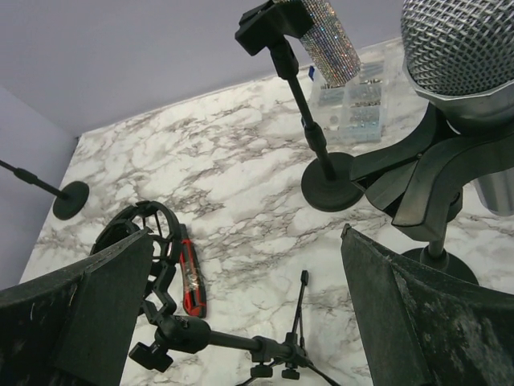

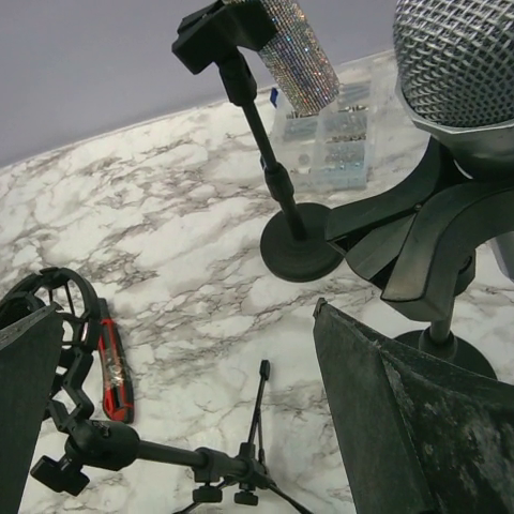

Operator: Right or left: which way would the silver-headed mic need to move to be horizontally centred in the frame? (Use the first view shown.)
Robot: left
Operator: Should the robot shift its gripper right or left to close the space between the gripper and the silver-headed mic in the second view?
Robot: right
